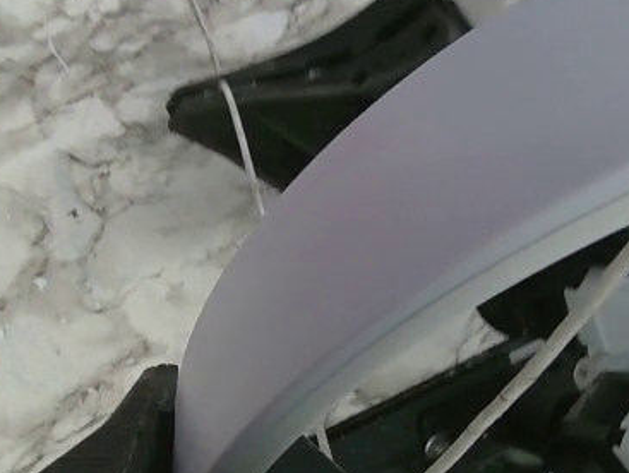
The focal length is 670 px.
The distance between the camera and point (x=155, y=83) comes out to 42.5 cm.
Checking point (x=511, y=261) against point (x=360, y=424), the farther from the camera turns out to be point (x=360, y=424).
Point (x=57, y=184) sits 39.6 cm from the camera.
Relative to the camera, point (x=316, y=309) sits at a depth of 7.2 cm.
